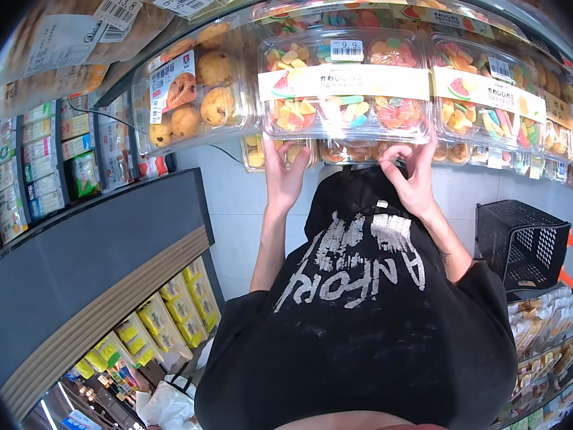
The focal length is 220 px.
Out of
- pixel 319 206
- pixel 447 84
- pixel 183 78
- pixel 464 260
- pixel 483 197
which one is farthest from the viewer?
pixel 483 197

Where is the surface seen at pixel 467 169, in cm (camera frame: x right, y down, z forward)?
(110.5, -29.3, 98.6)

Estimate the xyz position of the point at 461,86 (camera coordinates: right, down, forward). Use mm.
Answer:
(213, -162, 170)

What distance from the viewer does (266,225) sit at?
34.1cm

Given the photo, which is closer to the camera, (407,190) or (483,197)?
(407,190)

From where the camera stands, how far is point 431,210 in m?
0.27

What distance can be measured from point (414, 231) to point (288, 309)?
23.5 centimetres

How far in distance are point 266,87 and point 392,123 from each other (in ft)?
0.55

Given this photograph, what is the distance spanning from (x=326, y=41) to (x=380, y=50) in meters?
0.07

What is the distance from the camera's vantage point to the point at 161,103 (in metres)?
0.26

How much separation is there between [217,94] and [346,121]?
166 millimetres

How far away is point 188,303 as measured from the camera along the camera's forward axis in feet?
4.98

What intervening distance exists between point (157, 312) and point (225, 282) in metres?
0.72

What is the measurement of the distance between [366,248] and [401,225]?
0.306 feet

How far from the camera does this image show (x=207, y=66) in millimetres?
226

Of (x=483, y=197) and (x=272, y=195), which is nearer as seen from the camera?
(x=272, y=195)

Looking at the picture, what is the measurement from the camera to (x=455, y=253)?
0.914 feet

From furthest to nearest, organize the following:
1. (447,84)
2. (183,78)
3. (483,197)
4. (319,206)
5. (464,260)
(483,197) → (319,206) → (464,260) → (183,78) → (447,84)

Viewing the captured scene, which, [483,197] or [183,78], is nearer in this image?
[183,78]

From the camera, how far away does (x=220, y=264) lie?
70.52 inches

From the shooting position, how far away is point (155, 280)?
44.38 inches

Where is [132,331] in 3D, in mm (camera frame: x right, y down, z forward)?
(-990, 727, 993)

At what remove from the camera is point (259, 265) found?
0.37 m
